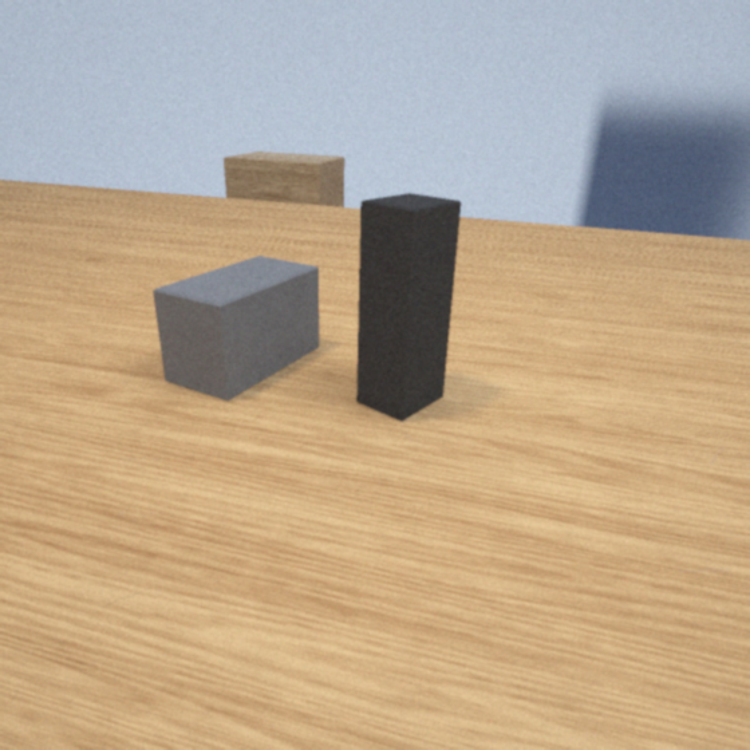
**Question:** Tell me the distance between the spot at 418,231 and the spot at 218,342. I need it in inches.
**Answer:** 4 in.

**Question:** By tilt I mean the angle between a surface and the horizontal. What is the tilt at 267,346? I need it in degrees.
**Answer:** 90°.

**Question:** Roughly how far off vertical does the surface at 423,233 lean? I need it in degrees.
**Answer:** 0°.

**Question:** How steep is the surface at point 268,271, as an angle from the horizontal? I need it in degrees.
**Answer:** 0°.

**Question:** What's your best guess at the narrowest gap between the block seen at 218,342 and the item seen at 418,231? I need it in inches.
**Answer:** 2 in.

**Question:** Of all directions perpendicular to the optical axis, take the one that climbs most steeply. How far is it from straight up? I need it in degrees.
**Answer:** 25°.

